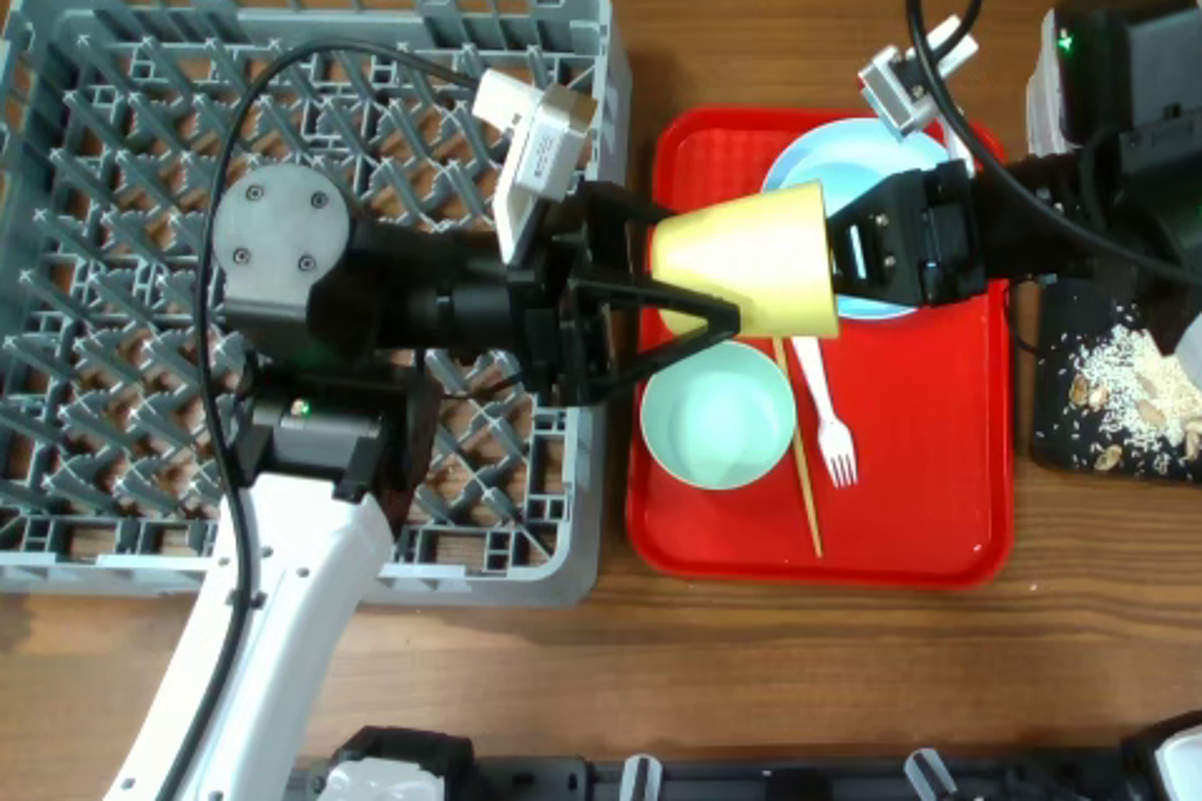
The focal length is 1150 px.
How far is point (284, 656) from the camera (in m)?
0.455
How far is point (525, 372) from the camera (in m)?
0.521
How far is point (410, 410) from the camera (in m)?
0.527
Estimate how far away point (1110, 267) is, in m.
0.504
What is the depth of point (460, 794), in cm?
69.2
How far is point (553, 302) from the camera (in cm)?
55.3
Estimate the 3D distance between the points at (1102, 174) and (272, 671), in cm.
42.5
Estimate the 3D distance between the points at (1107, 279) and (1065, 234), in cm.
4.7
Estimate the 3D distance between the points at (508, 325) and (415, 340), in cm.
4.7
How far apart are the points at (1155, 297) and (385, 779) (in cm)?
48.9
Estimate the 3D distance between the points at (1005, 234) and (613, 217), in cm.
19.5
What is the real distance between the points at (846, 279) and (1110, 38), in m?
0.165
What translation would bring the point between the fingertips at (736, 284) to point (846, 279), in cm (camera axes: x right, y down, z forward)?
5.5, -0.4, 2.3
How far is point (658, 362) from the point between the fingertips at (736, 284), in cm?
6.2
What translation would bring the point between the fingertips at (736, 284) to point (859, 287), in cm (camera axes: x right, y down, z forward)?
6.1, 0.0, 2.0
